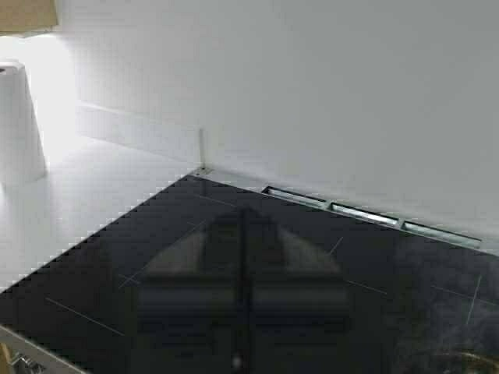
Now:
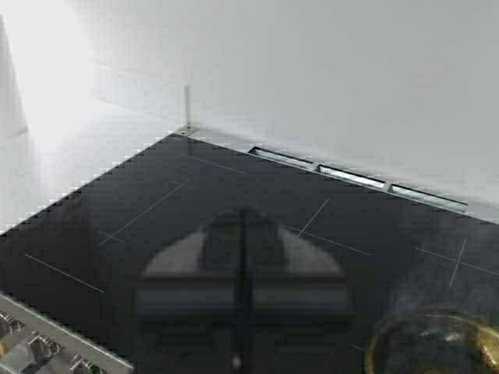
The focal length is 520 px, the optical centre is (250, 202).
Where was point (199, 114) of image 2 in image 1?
[213, 156]
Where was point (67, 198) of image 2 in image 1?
[86, 241]
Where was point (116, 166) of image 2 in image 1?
[133, 209]
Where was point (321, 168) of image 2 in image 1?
[334, 206]
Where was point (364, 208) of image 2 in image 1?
[378, 246]
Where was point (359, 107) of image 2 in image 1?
[369, 146]
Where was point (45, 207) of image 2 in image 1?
[64, 251]
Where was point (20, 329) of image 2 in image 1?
[41, 371]
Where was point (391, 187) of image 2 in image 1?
[404, 224]
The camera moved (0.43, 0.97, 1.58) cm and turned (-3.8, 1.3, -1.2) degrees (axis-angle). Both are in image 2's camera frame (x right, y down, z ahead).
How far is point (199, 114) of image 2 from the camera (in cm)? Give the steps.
Same point in image 1: (213, 156)
Lens distortion: small
Corrected for the turn = (213, 156) rotated by (3.8, -1.3, 1.2) degrees = (202, 120)
Parallax in y = 120 - 114 = 6 px, too small to triangulate
Depth ≈ 100.2 cm
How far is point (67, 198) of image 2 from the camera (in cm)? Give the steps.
Same point in image 1: (86, 241)
Lens distortion: small
Corrected for the turn = (86, 241) rotated by (3.8, -1.3, 1.2) degrees = (73, 203)
Parallax in x = 73 - 67 = 6 px, too small to triangulate
Depth ≈ 83.4 cm
